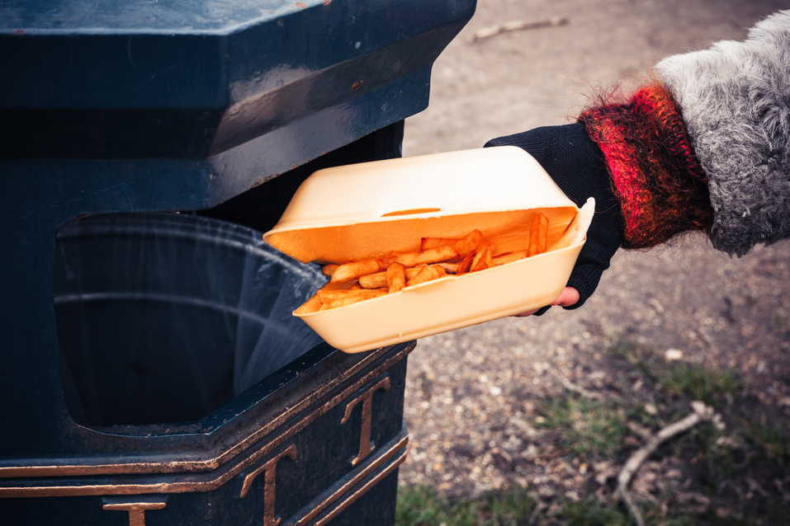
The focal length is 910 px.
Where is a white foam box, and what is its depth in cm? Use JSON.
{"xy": [422, 213], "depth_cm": 58.5}
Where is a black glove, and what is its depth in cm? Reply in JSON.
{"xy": [578, 185], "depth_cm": 69.9}
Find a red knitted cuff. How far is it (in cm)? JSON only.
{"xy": [651, 166], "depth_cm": 67.8}
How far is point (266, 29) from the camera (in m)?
0.505
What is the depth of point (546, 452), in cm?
103.5
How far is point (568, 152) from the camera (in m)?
0.701
